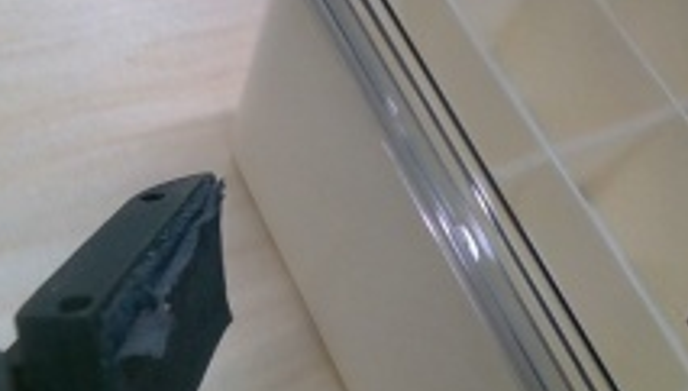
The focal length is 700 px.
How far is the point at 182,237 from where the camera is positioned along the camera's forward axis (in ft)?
0.286

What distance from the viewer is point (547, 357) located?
10.2 centimetres

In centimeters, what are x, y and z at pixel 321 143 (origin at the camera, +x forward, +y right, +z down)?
(14.6, -0.4, -1.1)

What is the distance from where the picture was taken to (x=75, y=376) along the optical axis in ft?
0.224

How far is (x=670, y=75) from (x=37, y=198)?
217 millimetres

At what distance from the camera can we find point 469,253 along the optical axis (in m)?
0.109

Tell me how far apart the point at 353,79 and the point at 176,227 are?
4.7 cm

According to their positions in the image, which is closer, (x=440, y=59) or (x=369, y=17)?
(x=369, y=17)

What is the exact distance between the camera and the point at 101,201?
0.178 m

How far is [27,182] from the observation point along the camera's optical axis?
174 mm

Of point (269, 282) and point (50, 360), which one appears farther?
point (269, 282)

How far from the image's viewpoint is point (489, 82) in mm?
180

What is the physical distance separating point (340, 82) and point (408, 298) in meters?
0.043

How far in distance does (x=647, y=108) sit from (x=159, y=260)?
17.1 cm

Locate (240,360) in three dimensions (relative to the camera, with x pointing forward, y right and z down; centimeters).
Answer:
(17.1, -2.4, 3.9)

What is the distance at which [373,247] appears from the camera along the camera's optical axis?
0.461 feet

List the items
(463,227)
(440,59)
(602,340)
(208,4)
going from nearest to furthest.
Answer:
(463,227) < (602,340) < (440,59) < (208,4)

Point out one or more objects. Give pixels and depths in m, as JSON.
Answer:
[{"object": "box", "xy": [683, 27], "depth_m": 0.246}]
